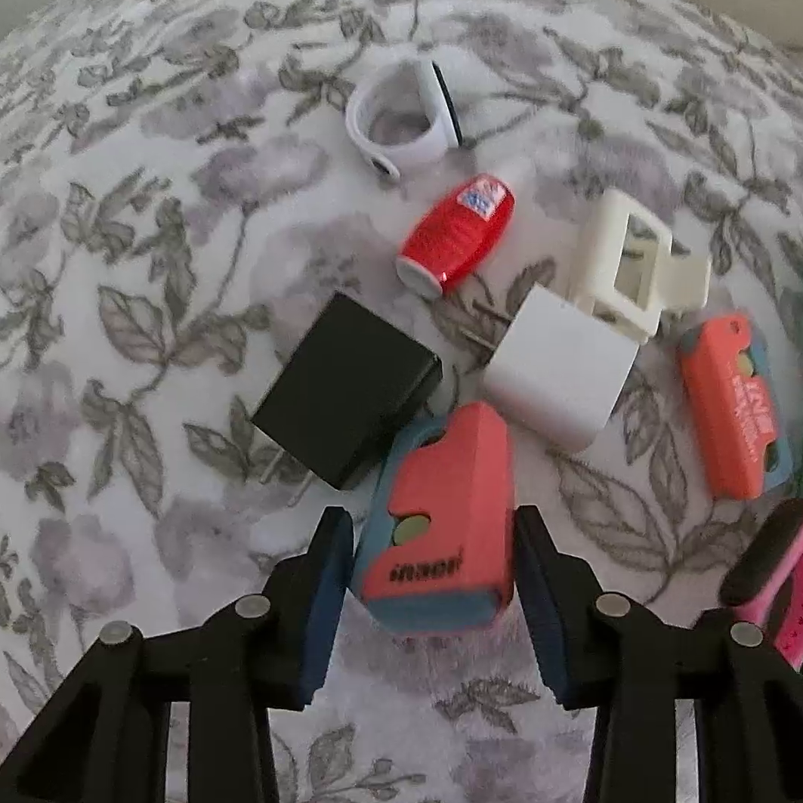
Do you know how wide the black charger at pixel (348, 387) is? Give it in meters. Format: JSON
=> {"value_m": 0.04}
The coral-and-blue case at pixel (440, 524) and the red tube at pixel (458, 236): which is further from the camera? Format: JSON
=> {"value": "red tube"}
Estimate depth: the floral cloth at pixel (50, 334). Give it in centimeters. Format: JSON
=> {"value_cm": 17}
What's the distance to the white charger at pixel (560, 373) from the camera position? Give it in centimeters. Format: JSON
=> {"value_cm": 14}
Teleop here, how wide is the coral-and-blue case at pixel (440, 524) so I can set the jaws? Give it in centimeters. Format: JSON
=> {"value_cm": 4}
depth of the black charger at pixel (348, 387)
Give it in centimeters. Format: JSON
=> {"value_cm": 14}
